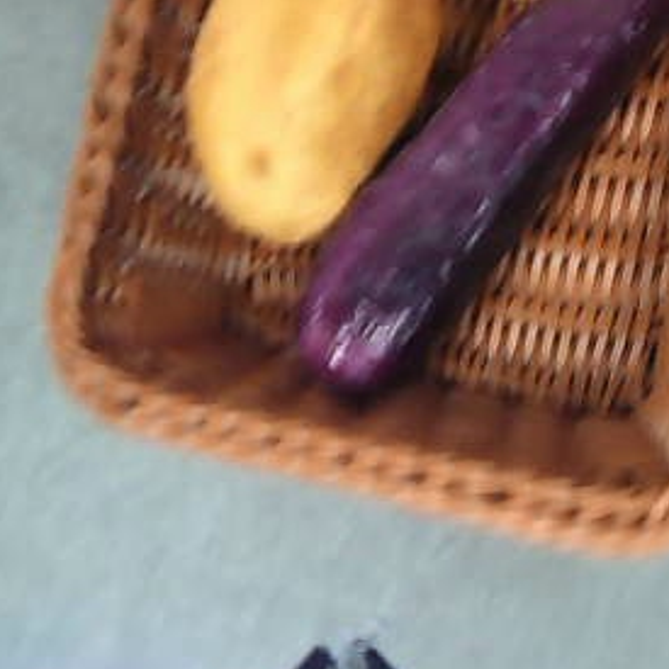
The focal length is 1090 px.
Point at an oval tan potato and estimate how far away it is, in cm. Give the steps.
Location: (315, 62)
Edges: (207, 8), (414, 111)
Span in the image = sqrt((414 - 207)**2 + (111 - 8)**2) = 231 px
Physical span ~ 6.0 cm
Depth = focal length * physical span / span in the image = 1090 * 6.0 / 231 = 28.3 cm
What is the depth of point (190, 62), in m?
0.313
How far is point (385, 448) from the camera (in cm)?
27.0
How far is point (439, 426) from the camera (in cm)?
28.9
